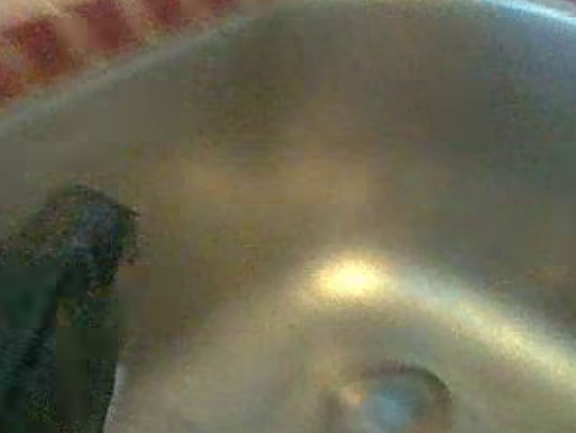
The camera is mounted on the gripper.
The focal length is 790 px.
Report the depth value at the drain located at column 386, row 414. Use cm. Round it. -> Roughly 29 cm
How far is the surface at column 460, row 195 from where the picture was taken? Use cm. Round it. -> Roughly 29 cm
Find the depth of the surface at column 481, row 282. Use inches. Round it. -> Roughly 12 in
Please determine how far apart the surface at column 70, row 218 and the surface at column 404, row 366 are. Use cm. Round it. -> Roughly 23 cm
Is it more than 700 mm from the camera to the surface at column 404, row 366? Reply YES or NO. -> NO
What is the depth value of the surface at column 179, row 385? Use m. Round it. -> Roughly 0.28 m
